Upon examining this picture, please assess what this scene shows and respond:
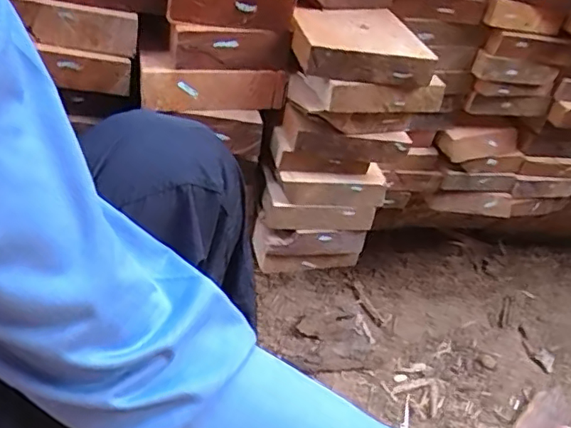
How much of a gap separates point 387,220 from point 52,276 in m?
0.748

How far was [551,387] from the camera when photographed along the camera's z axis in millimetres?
934

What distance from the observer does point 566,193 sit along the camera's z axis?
870 mm

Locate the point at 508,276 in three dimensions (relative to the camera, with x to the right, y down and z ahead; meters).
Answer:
(0.422, 0.117, 1.072)

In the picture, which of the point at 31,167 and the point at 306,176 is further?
the point at 306,176

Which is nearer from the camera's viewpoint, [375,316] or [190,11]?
[190,11]

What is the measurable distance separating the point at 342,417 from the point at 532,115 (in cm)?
58.0

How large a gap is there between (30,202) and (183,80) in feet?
1.043

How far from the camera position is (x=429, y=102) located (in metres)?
0.569

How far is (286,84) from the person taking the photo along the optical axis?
1.951ft

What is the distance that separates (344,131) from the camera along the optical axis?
569 millimetres

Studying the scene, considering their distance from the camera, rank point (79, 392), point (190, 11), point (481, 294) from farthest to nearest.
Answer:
point (481, 294), point (190, 11), point (79, 392)

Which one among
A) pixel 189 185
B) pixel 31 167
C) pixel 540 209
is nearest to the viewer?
pixel 31 167

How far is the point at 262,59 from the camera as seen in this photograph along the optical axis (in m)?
0.574

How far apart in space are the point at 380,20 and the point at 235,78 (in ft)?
0.557

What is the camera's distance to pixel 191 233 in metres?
0.359

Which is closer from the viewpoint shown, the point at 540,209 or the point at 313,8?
the point at 313,8

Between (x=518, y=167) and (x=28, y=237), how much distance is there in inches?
29.16

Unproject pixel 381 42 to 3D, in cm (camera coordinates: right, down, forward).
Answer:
(9.2, -16.5, 53.6)

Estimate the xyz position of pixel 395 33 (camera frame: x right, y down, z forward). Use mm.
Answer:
(113, -186, 573)

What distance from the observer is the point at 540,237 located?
113.9cm

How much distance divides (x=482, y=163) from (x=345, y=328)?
12.76 inches

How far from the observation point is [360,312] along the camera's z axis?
920 millimetres
